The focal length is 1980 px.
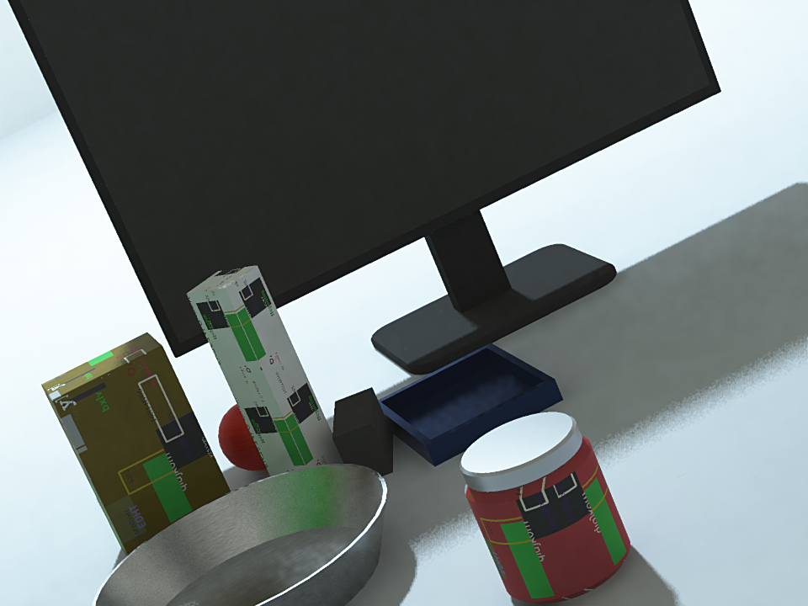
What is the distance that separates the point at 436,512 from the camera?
1.515 m

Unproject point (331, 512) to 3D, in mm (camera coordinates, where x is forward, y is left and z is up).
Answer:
(1560, 57, -165)

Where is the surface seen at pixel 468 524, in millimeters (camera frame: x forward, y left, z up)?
(1470, -48, -164)

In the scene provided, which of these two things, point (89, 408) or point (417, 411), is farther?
point (417, 411)

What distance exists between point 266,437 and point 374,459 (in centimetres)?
9.2

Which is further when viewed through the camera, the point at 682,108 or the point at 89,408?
the point at 682,108

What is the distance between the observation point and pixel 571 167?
7.453 ft

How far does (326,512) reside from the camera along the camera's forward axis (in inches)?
61.55

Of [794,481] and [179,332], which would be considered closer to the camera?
[794,481]

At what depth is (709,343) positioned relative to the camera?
161.1 cm

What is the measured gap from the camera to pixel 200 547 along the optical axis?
5.185 ft

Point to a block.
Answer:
(363, 432)

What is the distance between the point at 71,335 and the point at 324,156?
2.440ft

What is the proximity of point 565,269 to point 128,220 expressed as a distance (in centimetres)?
42.2

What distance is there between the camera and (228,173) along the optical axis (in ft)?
5.912

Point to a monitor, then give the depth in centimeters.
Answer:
(355, 139), 183.1 centimeters

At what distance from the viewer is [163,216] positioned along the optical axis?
1.792 m

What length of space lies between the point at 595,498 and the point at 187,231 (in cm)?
63.4

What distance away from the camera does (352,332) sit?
6.630 feet
